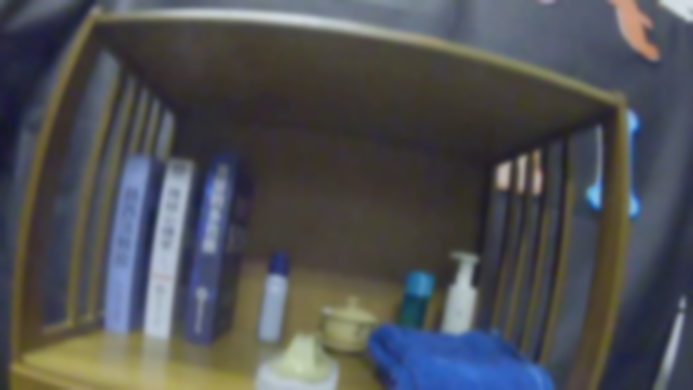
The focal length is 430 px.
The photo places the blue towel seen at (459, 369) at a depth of 36.7cm.
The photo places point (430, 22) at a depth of 84.0cm.
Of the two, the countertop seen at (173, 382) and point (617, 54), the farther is point (617, 54).
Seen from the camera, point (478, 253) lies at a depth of 68.7cm.
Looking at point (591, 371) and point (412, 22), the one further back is point (412, 22).
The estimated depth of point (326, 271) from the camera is 66.4cm.
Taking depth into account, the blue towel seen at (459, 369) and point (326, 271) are 33.3cm apart.
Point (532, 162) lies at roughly 59.5cm from the camera.
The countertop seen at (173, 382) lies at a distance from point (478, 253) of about 53.0cm.
